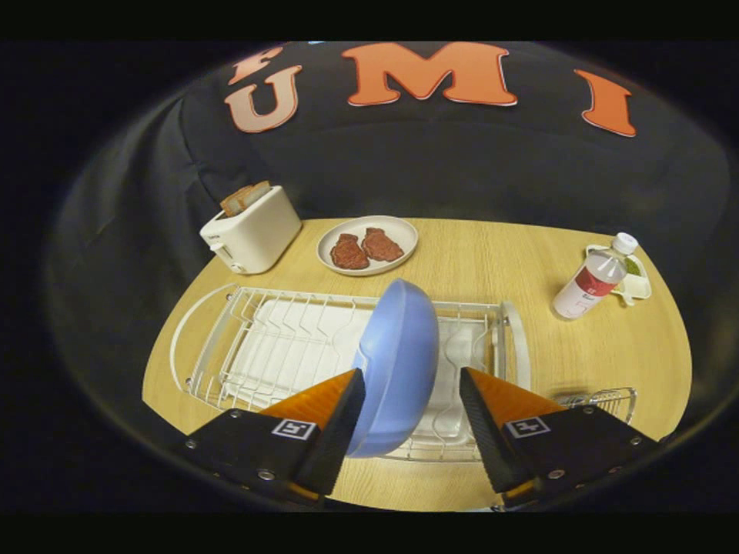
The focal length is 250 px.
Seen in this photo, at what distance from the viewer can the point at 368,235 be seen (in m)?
0.473

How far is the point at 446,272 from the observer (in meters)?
0.403

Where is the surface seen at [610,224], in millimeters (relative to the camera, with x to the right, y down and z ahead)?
(574, -162, 388)

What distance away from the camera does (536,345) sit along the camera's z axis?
28.4 centimetres

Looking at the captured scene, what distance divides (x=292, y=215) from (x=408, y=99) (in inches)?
14.18

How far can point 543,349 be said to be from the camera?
27.6cm

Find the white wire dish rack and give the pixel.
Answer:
(267, 346)

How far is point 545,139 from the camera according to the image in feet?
1.038

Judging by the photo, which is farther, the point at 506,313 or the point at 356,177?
the point at 356,177

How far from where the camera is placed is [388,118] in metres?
0.384

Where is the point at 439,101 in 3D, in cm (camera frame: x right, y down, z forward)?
(10.7, -36.2, 32.8)

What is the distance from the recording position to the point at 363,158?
18.52 inches

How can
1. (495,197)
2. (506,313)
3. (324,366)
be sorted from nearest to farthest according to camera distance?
(506,313), (324,366), (495,197)

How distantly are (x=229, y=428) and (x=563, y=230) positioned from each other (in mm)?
625

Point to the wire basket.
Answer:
(602, 400)

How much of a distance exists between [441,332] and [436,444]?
0.546 ft

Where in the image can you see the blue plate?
(398, 362)

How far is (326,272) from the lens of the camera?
451 mm

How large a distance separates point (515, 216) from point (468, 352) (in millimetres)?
380
